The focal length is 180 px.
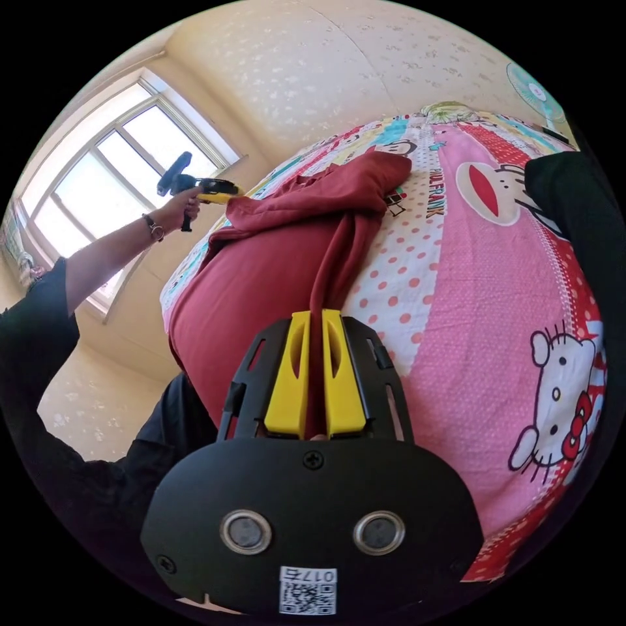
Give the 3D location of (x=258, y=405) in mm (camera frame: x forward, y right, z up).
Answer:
(65, -21, -33)

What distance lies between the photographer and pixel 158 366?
110.6 centimetres

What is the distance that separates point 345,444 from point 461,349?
8.0 cm

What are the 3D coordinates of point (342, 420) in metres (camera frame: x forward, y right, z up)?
(0.061, 0.011, -0.037)

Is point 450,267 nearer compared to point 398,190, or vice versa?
point 450,267

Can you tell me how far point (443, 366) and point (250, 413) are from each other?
0.317 ft

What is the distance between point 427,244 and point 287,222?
0.615 ft

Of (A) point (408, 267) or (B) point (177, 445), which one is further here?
(B) point (177, 445)

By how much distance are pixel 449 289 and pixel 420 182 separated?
21.1 centimetres

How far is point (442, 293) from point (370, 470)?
11.0cm

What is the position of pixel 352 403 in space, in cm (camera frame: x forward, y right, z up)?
(6.6, 1.5, -3.3)

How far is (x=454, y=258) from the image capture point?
10.8 centimetres

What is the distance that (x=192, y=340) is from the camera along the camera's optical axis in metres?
0.22

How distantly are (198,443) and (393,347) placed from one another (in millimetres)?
375

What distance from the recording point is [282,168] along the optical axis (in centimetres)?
83.7

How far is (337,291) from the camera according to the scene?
0.508 ft

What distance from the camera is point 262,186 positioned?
2.571 ft

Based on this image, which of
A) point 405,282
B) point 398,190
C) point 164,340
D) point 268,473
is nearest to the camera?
point 268,473

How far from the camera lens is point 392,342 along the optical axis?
108 mm

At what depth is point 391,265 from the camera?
5.60 inches

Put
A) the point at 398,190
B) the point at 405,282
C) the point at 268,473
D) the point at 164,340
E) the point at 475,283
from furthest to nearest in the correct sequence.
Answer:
the point at 164,340
the point at 398,190
the point at 405,282
the point at 475,283
the point at 268,473

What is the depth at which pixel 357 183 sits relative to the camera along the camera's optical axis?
6.78 inches

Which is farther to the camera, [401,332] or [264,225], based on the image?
[264,225]
